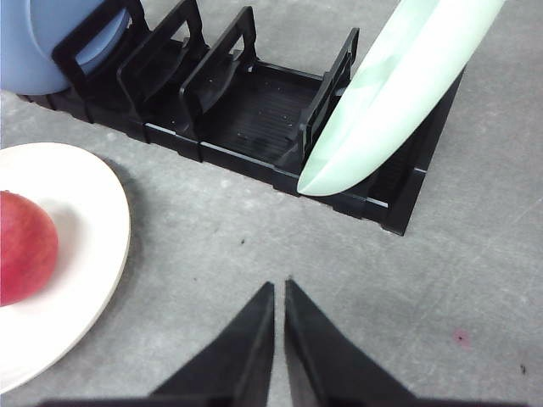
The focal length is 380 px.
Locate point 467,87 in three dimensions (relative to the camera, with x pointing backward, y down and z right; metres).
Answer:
(-0.343, -0.102, 0.167)

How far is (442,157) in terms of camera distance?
1.013ft

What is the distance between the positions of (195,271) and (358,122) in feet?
0.57

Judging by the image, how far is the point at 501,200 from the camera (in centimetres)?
28.4

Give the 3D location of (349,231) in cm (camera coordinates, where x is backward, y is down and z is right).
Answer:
(-28.4, 2.2, 5.2)

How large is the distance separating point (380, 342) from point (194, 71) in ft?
0.73

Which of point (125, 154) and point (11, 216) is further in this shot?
point (125, 154)

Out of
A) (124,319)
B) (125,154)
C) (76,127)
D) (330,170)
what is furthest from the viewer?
(76,127)

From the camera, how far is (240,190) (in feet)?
1.02

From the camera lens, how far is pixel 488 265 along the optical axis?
0.26m

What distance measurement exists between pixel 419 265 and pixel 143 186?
0.742 feet

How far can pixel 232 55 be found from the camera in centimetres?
35.2

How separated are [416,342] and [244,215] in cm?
14.9

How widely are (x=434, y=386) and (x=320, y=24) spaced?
352mm

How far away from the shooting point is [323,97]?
26.7 cm

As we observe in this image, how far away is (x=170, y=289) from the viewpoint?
27.6 centimetres

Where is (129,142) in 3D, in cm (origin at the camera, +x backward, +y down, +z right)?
(-35.1, -5.5, -13.6)

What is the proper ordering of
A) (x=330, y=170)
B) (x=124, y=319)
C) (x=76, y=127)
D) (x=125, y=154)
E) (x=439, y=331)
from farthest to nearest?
(x=76, y=127)
(x=125, y=154)
(x=124, y=319)
(x=439, y=331)
(x=330, y=170)

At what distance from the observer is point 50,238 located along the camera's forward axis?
0.27 m

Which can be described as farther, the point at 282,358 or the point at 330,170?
the point at 282,358

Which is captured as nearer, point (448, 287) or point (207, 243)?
point (448, 287)

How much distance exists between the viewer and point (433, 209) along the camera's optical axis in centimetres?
28.6

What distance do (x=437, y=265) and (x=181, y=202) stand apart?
0.20 meters
